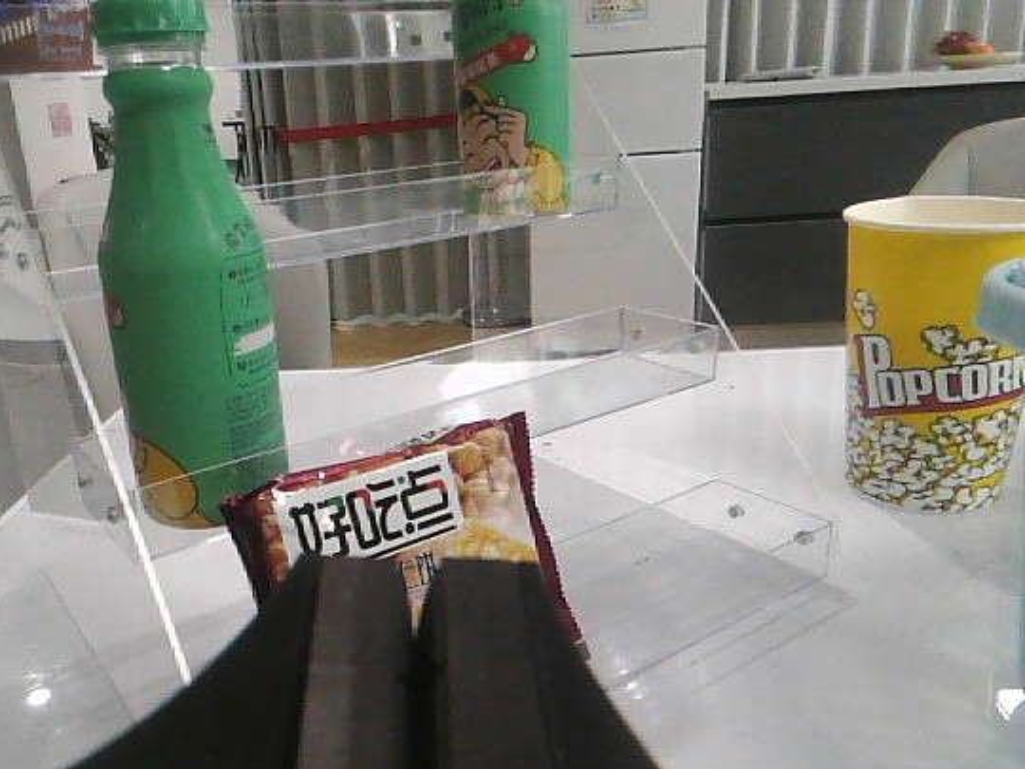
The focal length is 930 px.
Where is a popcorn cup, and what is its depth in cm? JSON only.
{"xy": [934, 384], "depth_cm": 54.0}
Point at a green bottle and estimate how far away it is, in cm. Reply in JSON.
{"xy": [183, 261], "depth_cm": 35.2}
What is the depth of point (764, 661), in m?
0.445
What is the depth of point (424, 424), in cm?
42.1
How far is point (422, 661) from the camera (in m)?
0.098
